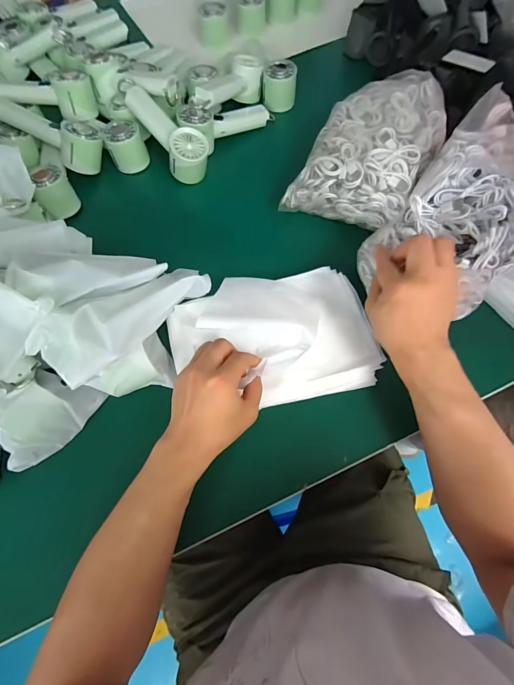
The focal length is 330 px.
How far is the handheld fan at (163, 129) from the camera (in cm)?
57.1
